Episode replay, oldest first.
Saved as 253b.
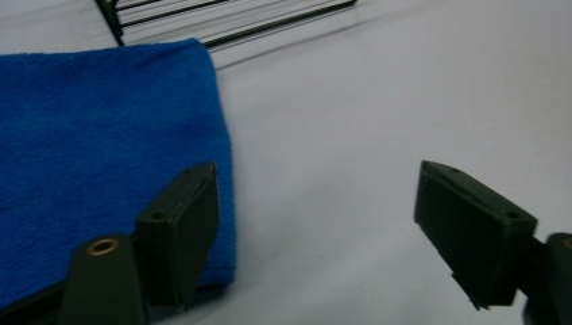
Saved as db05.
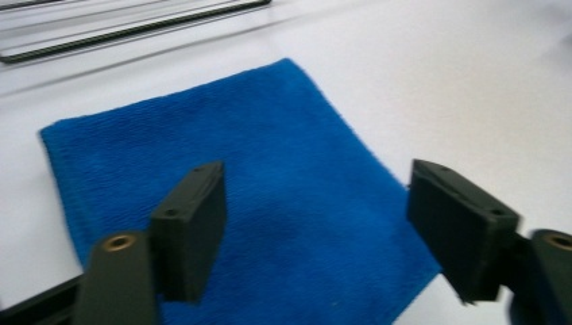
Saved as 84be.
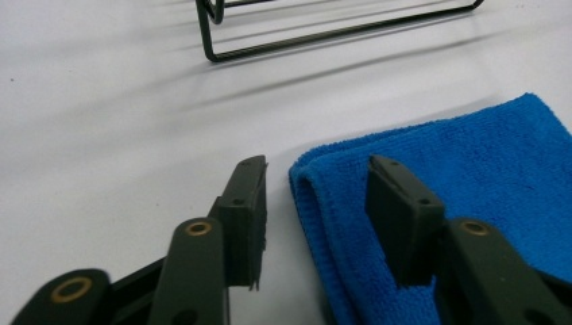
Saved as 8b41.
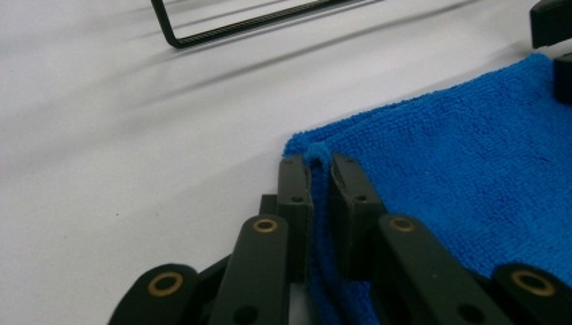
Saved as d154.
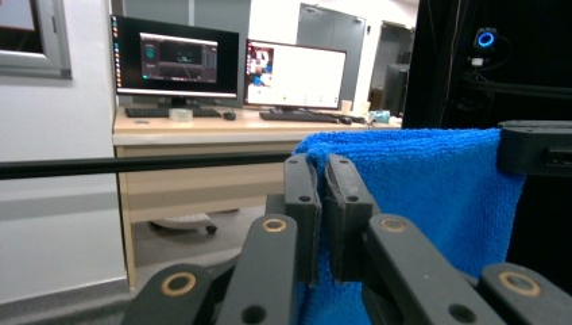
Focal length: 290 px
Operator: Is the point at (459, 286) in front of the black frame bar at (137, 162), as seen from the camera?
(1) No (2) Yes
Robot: 2
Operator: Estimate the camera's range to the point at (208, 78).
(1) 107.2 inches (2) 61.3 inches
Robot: 2
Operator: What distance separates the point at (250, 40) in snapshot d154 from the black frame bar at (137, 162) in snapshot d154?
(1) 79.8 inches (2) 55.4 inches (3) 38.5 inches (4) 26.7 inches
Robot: 3
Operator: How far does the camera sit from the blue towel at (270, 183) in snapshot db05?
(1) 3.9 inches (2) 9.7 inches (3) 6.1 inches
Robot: 3
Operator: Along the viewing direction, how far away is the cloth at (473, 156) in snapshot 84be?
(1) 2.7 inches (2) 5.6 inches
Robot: 2
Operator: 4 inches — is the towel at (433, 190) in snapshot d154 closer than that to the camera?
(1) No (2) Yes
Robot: 1
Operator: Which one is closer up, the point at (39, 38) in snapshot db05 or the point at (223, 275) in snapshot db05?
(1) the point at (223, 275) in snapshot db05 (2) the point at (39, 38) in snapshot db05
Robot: 1
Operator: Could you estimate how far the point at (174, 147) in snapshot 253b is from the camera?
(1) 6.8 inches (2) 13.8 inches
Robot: 1
